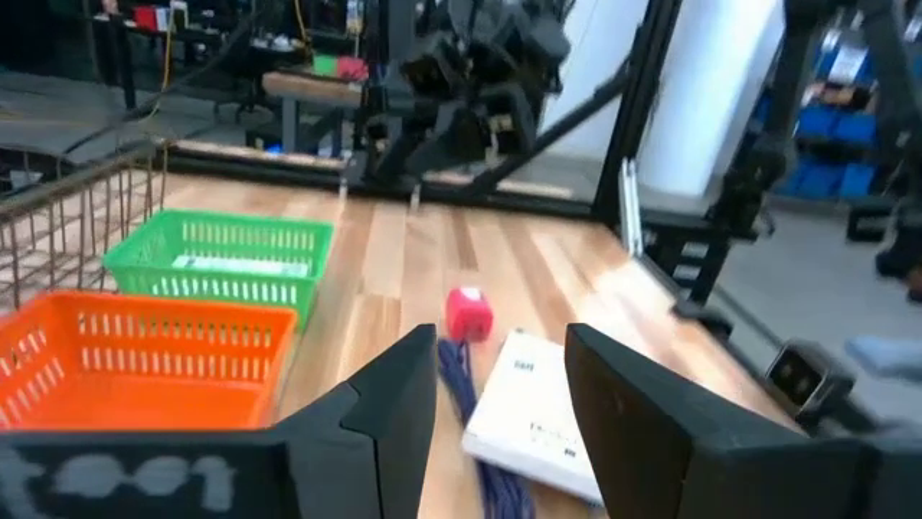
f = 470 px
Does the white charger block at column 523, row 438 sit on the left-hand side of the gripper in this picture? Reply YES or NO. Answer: NO
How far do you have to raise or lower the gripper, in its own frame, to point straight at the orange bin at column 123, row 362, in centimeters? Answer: Down: 10.6 centimeters
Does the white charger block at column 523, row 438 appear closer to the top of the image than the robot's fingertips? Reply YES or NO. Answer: NO
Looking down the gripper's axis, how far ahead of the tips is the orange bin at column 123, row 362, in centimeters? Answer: 16.3 centimeters
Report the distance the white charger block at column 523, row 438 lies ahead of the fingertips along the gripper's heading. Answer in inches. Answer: 4.3 inches
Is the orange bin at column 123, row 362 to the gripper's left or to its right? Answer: Left
